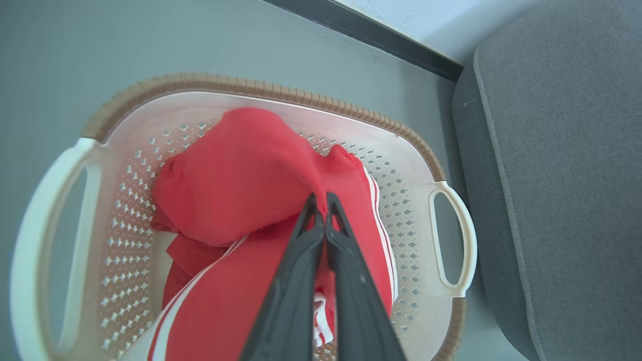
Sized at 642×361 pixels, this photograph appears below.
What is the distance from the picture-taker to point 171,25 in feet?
1.007

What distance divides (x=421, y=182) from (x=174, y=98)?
24.5 centimetres

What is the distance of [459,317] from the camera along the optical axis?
20.7 cm

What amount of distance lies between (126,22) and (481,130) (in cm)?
53.0

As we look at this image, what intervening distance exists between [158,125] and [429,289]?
292mm

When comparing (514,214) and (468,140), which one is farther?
(468,140)

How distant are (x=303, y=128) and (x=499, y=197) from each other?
324 mm

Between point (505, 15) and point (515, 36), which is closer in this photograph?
point (515, 36)

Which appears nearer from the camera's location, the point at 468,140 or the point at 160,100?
the point at 160,100

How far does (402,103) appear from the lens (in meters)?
0.507

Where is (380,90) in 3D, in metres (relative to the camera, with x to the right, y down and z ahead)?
(0.114, -0.202, 0.483)

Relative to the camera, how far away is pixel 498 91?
382 millimetres

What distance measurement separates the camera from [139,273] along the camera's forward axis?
0.706 feet

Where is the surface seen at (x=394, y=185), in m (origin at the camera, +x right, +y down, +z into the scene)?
(0.085, -0.008, 0.287)

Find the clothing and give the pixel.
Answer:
(241,175)

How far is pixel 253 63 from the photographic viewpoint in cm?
35.6

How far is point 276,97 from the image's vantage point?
20.9 cm

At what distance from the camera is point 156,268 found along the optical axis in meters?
0.232
